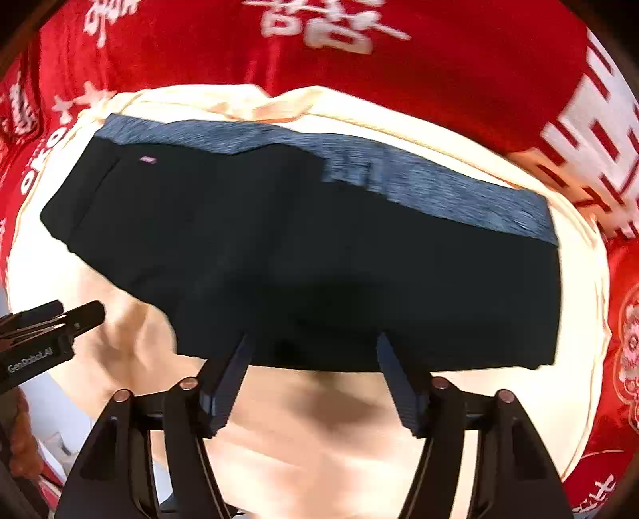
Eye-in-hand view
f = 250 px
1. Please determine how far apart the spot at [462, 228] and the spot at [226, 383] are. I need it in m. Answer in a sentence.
In the real scene, the spot at [462, 228] and the spot at [226, 383] are separated by 0.207 metres, point to point.
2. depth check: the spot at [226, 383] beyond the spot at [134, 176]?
Nope.
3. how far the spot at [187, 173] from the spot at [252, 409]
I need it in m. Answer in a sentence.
The distance from the spot at [187, 173] to the spot at [252, 409] is 0.225 metres.
